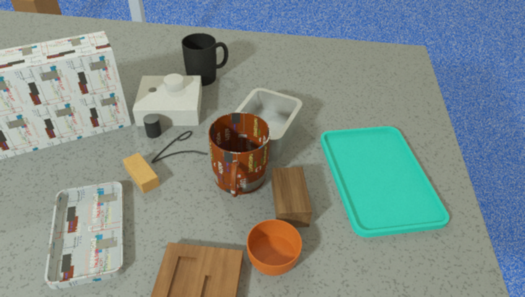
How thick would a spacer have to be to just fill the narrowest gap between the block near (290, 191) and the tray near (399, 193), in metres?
0.060 m

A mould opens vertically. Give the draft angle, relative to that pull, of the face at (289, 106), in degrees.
0°

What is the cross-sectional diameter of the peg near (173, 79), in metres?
0.038 m

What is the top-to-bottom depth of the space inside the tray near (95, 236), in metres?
0.012 m

